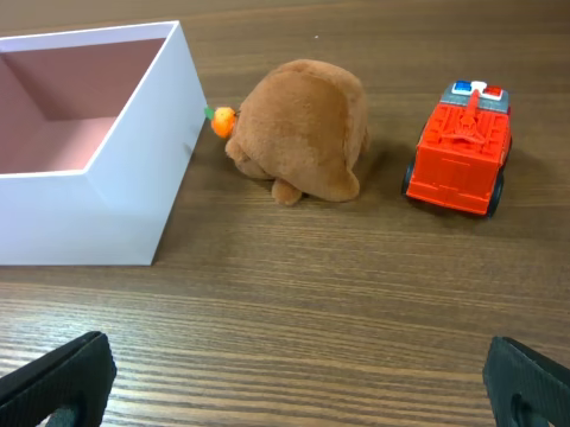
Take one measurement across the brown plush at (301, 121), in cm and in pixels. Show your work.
Physical size: about 10.6 cm
Edge pixels: (285, 204), (314, 60)
Size in pixels = sqrt((314 - 285)^2 + (204 - 60)^2) = 147 px
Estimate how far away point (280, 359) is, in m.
0.221
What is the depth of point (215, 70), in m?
0.454
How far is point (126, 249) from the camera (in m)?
0.263
